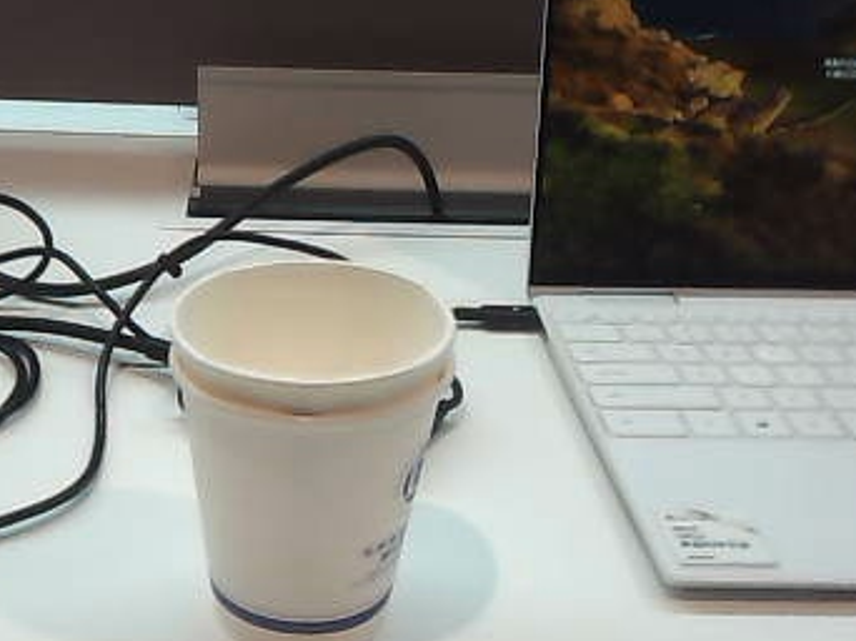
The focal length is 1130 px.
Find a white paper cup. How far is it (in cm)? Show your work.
Pixel: (321, 502)
Opposite edges: (194, 451), (419, 463)
Apparent size = sqrt((419 - 194)^2 + (463 - 451)^2) = 225 px
Physical size: about 5.8 cm
Depth = focal length * physical size / apparent size = 1130 * 5.8 / 225 = 29.1 cm
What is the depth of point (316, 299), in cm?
31.9
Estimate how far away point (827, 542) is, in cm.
36.4
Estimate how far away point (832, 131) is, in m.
0.508
